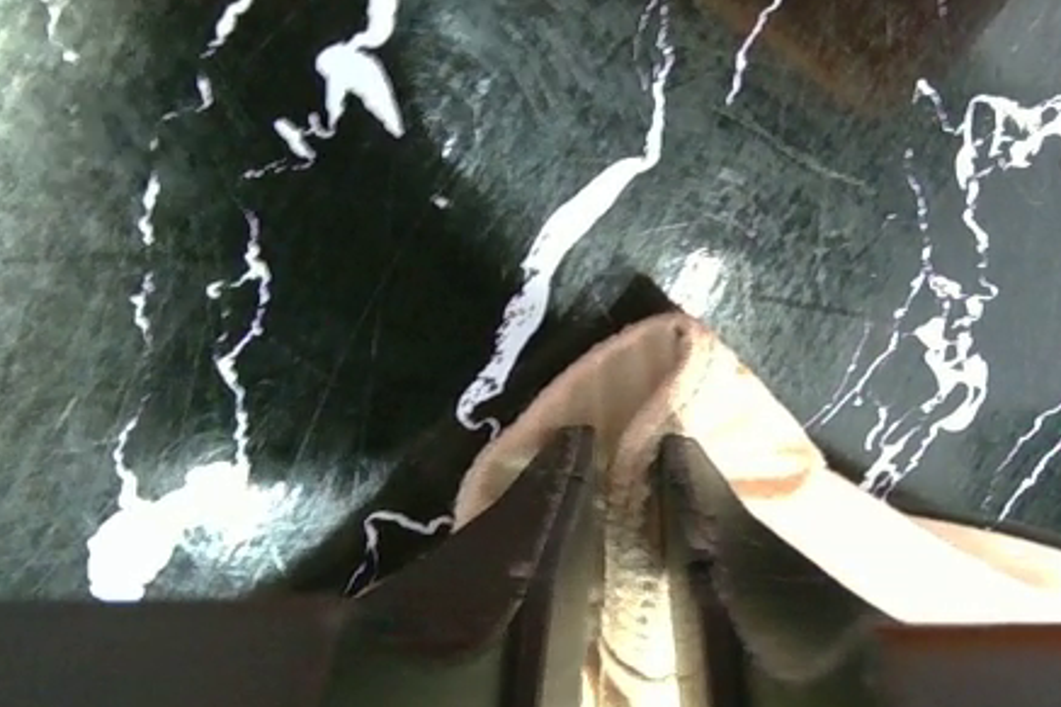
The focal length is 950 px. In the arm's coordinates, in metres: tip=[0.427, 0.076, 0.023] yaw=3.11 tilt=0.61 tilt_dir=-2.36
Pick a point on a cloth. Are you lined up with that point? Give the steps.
Cloth: pixel (661, 380)
Spot straight below the gripper: (627, 457)
Error right in the image ≈ 0.008 m
Error up in the image ≈ 0.010 m
Image right, in the arm's axes = (cos(yaw), sin(yaw)) = (cos(3.11), sin(3.11)) = (-1.000, 0.032)
Image up, in the arm's axes = (-sin(yaw), cos(yaw)) = (-0.032, -1.000)
Move = error right * image right + error up * image up = 0.008 * (-1.000, 0.032) + 0.010 * (-0.032, -1.000) = (-0.008, -0.010) m
New position = tip + move = (0.427, 0.076) + (-0.008, -0.010) = (0.419, 0.066) m
Distance to move = sqrt((-0.008)^2 + (-0.010)^2) = 0.013 m
Lined up (within 0.02 m)? 0.013 < 0.02, so yes
